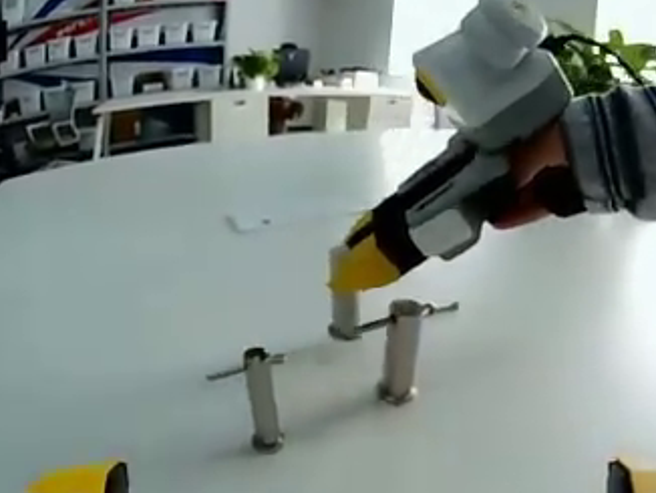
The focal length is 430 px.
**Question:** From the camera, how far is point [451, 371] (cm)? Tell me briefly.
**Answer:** I'd say 27.6 centimetres.

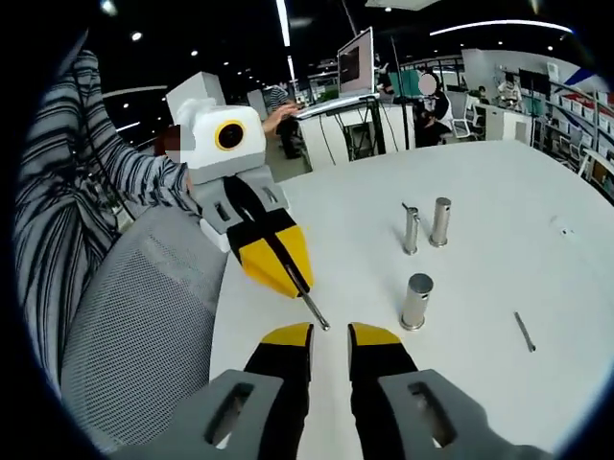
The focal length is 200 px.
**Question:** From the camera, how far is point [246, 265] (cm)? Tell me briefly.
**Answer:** I'd say 12.9 centimetres.

